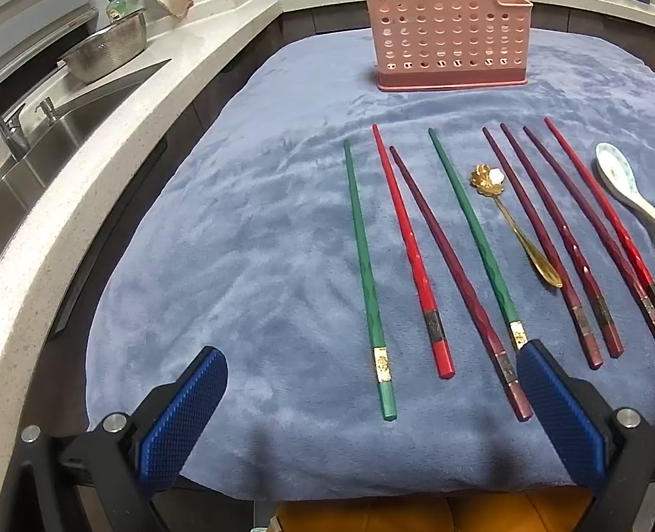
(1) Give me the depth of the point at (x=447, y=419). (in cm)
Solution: 16.0 centimeters
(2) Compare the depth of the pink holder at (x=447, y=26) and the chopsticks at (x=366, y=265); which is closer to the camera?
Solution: the chopsticks
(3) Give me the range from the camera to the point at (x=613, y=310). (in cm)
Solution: 16.4 centimeters
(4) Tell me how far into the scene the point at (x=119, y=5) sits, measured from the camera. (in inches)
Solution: 27.8 inches
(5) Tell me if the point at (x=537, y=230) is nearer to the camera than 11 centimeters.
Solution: no
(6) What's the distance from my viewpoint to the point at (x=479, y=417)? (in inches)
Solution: 6.1 inches
